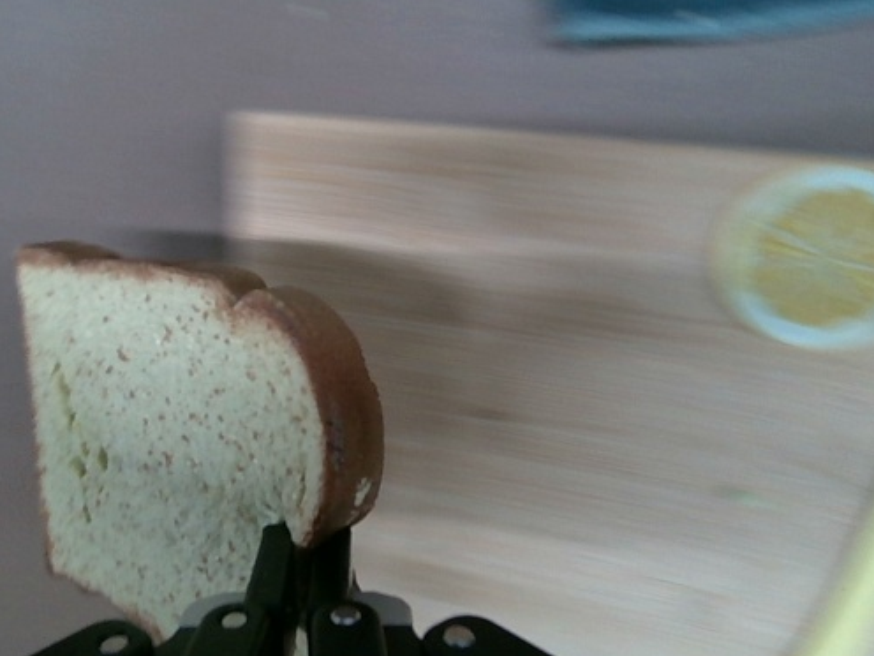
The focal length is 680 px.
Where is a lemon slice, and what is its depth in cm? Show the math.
Pixel: (813, 254)
Edges: (813, 168), (813, 346)
Size in pixels = 346 − 168 = 178 px
Real size ≈ 5.8 cm
Distance from the camera = focal length × real size ÷ size in pixels = 680 × 5.8 ÷ 178 = 22.2 cm
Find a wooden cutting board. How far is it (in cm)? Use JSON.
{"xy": [633, 480], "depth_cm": 25.8}
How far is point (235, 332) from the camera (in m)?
0.159
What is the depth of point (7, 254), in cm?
32.9
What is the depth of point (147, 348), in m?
0.180
